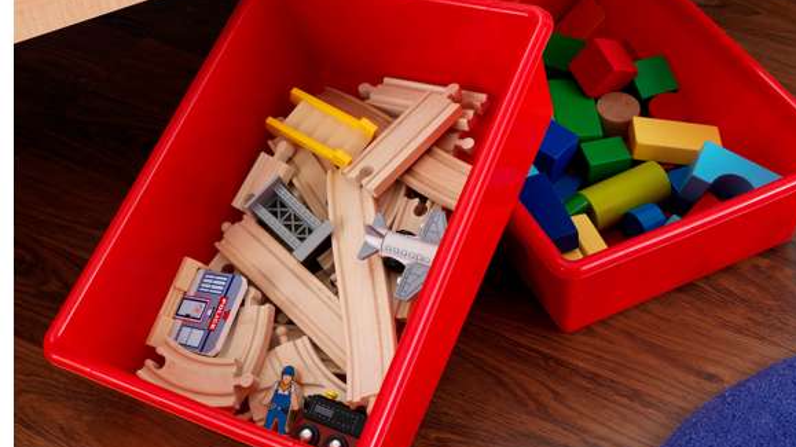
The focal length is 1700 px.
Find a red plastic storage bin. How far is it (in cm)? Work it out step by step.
Location: (230, 143)
Opposite edges: (118, 387), (485, 3)
Size in the image = sqrt((485 - 118)**2 + (387 - 3)**2) = 531 px
Physical size ~ 45.0 cm
Depth = focal length * physical size / size in the image = 1700 * 45.0 / 531 = 144.1 cm
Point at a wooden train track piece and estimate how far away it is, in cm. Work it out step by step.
Location: (359, 289)
Opposite edges: (343, 173), (373, 396)
Size in the image = sqrt((373 - 343)**2 + (396 - 173)**2) = 225 px
Physical size ~ 18.5 cm
Depth = focal length * physical size / size in the image = 1700 * 18.5 / 225 = 139.8 cm
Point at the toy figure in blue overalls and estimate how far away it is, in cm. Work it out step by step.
Location: (282, 400)
Opposite edges: (272, 429), (292, 366)
Size in the image = sqrt((292 - 272)**2 + (429 - 366)**2) = 66 px
Physical size ~ 5.3 cm
Depth = focal length * physical size / size in the image = 1700 * 5.3 / 66 = 136.5 cm
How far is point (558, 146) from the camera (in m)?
1.521
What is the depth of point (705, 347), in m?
1.459
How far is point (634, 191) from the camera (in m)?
1.510
